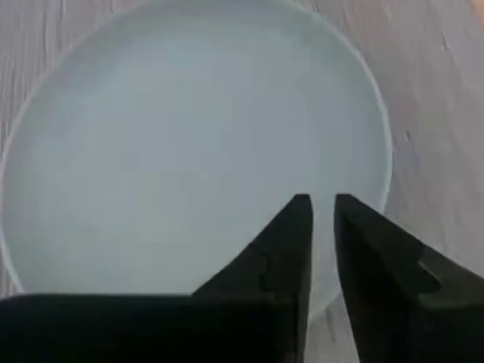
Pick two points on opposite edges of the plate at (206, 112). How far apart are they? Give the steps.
Actual size ≈ 19.7 cm
Edge pixels: (12, 131), (390, 162)
Size in the image = √((390 - 12)² + (162 - 131)²) = 379 px
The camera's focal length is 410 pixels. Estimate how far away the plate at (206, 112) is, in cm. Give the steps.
Distance from the camera = focal length × actual size / size in the image = 410 × 19.7 / 379 = 21.3 cm
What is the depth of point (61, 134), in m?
0.232
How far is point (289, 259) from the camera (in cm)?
6.9
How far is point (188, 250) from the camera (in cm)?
20.6
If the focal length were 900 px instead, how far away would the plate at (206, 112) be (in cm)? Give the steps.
Distance from the camera = focal length × actual size / size in the image = 900 × 19.7 / 379 = 46.8 cm
